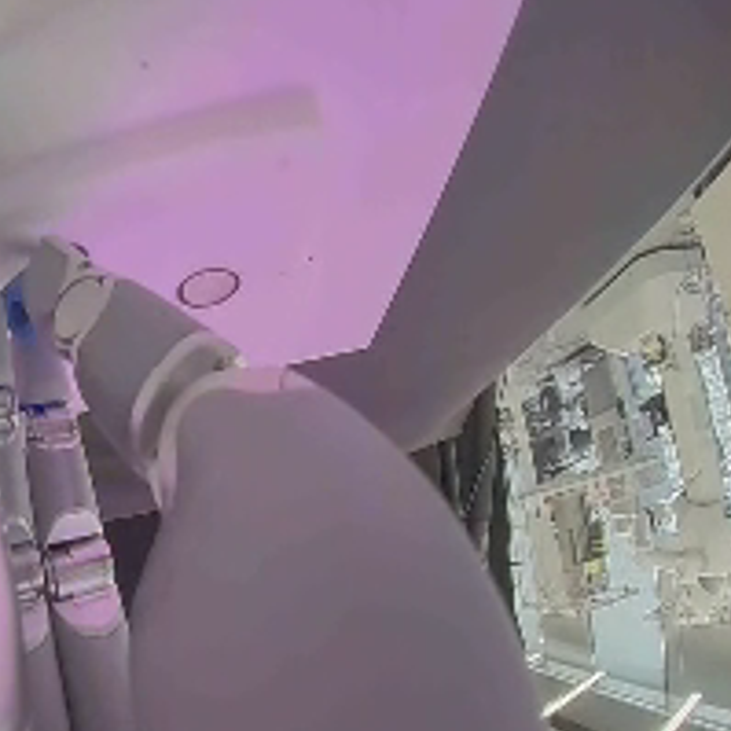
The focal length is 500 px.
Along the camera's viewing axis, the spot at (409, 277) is 0.21 metres out.
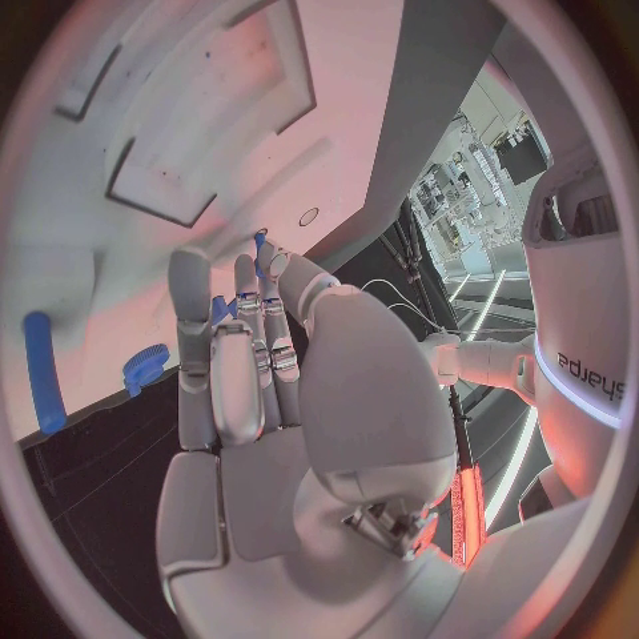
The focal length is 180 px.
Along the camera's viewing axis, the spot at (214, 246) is 0.11 metres out.
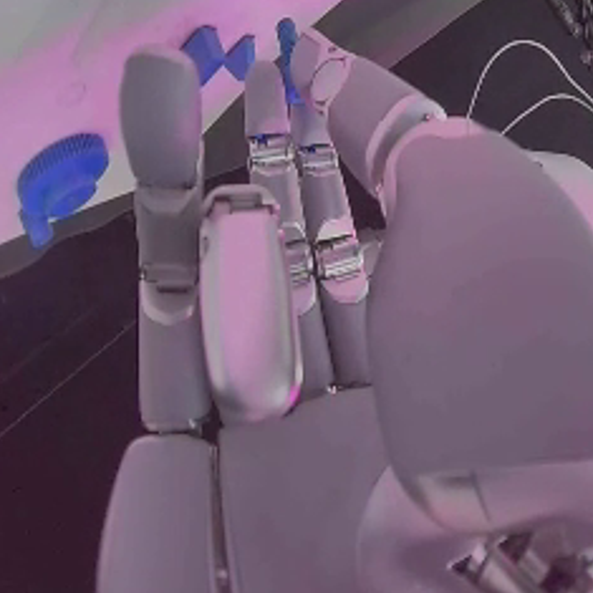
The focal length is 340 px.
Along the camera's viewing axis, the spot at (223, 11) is 0.14 metres out.
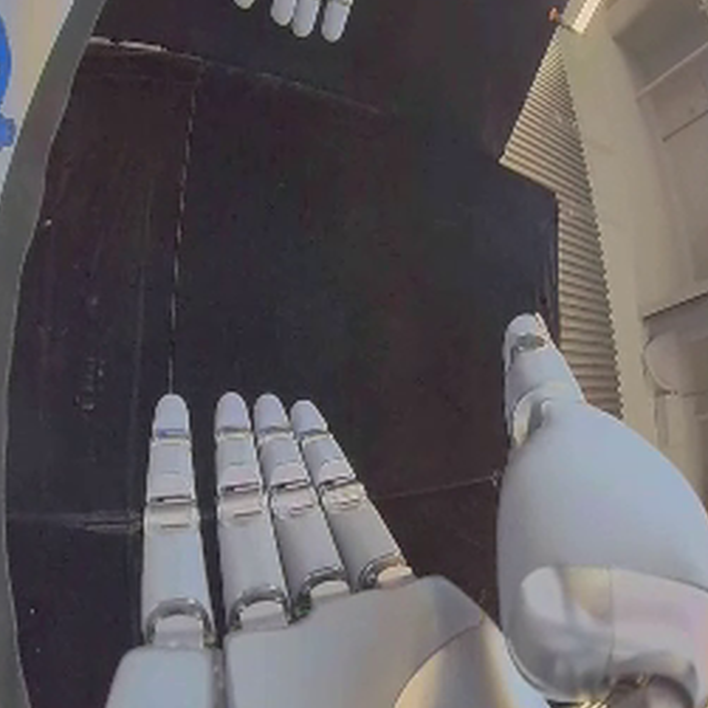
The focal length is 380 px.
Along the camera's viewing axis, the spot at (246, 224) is 0.82 metres out.
